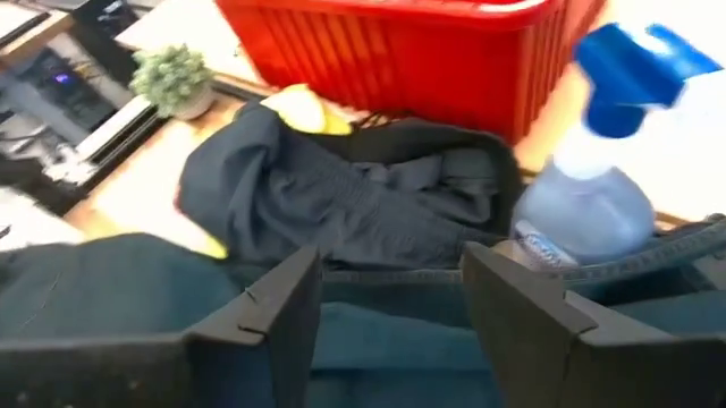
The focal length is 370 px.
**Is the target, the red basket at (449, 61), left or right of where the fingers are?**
right

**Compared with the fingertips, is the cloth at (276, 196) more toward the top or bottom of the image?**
top

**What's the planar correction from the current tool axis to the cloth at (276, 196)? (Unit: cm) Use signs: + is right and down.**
(-11.1, 8.6)

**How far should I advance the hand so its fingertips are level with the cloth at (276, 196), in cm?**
30.7

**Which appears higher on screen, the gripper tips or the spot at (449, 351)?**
the gripper tips

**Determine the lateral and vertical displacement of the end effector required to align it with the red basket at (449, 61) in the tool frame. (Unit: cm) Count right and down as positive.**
(8.7, -6.1)

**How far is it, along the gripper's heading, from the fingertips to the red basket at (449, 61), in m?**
0.342

